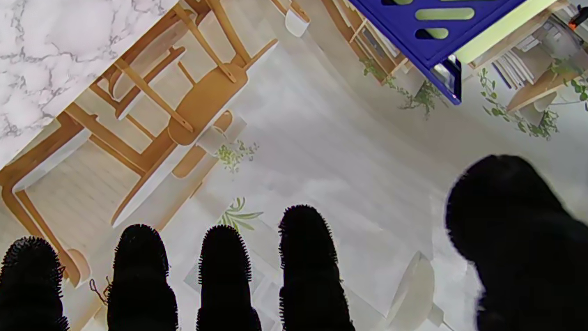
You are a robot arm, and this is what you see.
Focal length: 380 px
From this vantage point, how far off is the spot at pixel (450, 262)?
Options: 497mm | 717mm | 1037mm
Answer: 717mm
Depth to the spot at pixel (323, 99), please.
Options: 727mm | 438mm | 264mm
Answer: 727mm
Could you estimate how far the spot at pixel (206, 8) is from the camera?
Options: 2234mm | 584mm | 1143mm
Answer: 584mm
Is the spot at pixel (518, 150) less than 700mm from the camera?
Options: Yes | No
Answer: No
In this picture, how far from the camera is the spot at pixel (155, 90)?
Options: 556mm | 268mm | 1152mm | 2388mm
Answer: 556mm
